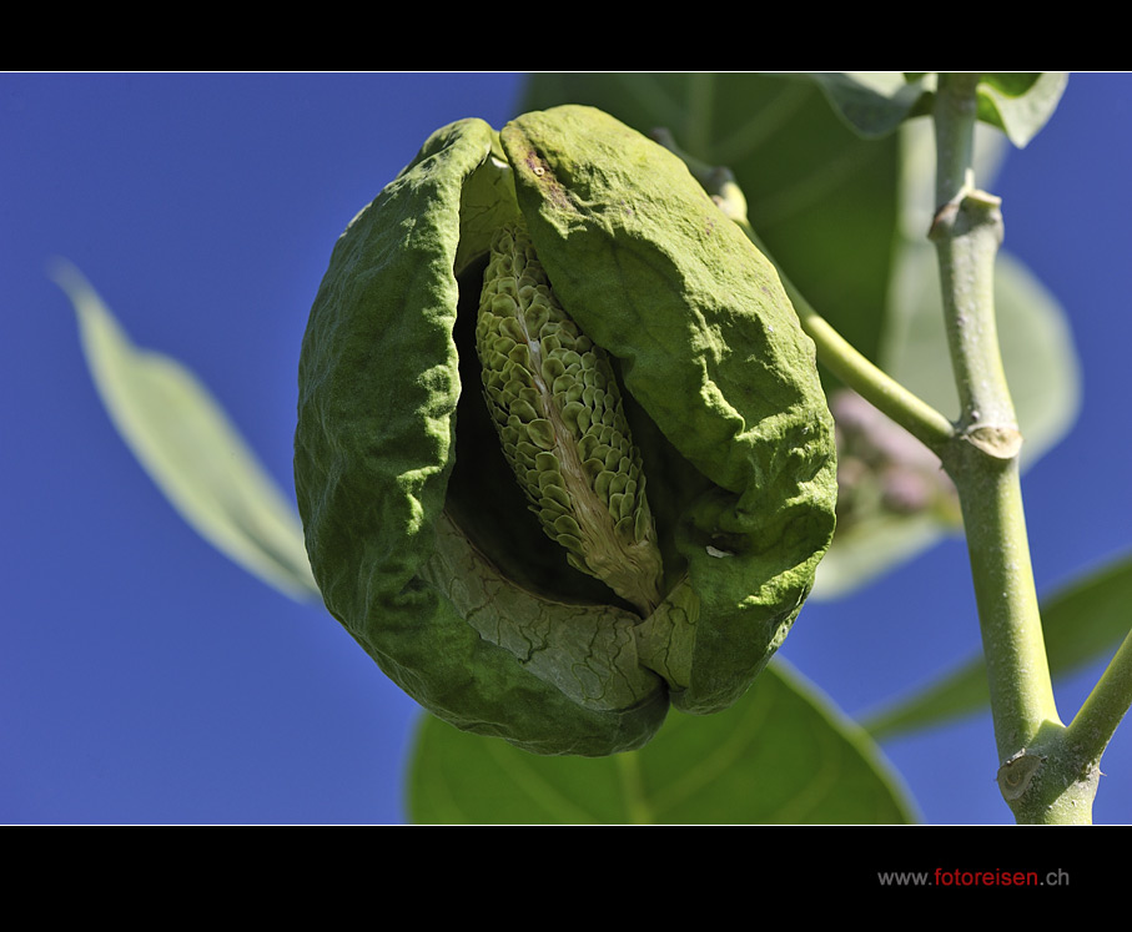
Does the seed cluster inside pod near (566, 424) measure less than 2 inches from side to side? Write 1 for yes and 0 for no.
1
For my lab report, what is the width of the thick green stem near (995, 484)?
Around 0.3 inches
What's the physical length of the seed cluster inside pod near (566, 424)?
Around 2.5 inches
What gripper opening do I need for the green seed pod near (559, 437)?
Around 3.1 inches
